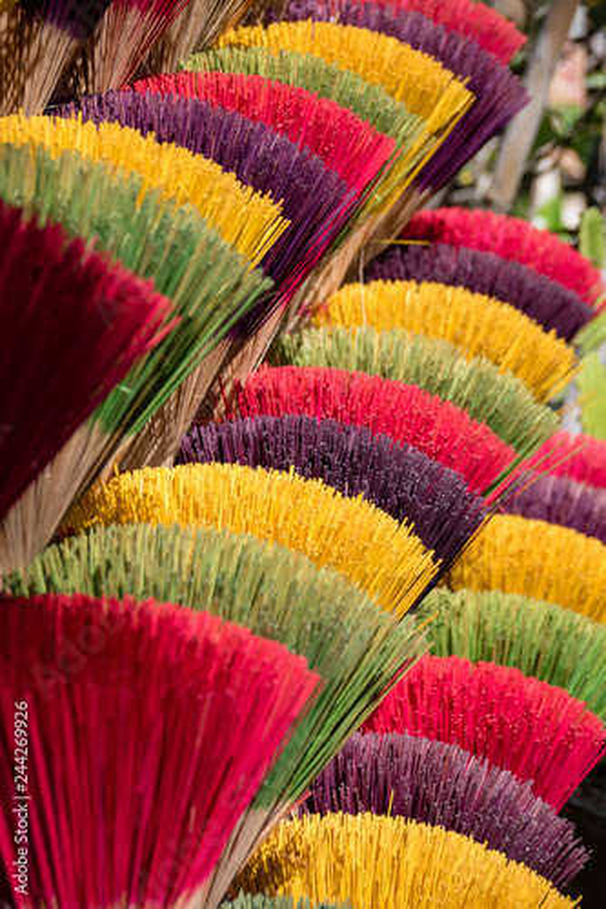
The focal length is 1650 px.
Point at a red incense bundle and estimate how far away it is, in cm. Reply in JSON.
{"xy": [383, 417], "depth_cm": 140.2}
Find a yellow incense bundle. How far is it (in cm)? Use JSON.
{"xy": [273, 522], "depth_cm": 117.3}
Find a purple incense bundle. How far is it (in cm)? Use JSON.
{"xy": [350, 471], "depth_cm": 132.2}
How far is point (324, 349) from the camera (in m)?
1.525
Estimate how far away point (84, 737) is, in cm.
93.3
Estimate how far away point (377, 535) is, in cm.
119.3
